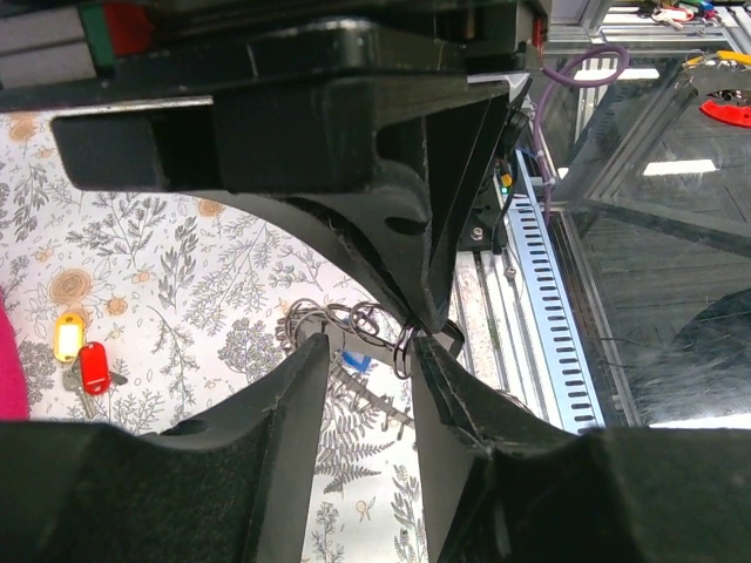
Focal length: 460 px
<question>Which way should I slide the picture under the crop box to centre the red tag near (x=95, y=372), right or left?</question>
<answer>Right.</answer>
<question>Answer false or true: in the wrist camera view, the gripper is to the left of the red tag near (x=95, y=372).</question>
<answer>False.</answer>
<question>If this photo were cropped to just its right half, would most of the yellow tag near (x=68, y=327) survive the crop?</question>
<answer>No.</answer>
